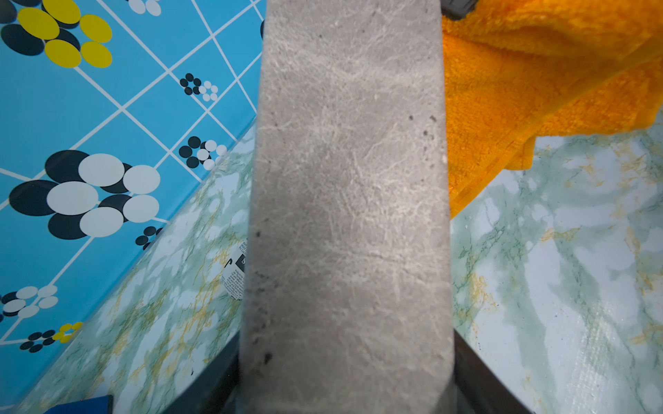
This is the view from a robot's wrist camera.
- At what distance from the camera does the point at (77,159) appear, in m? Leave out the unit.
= 0.377
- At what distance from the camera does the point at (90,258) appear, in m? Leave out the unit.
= 0.430
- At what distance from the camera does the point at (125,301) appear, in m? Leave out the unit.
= 0.414
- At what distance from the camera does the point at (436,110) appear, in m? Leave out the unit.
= 0.076
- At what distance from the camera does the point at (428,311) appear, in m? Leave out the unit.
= 0.068
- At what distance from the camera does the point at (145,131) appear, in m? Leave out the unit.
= 0.435
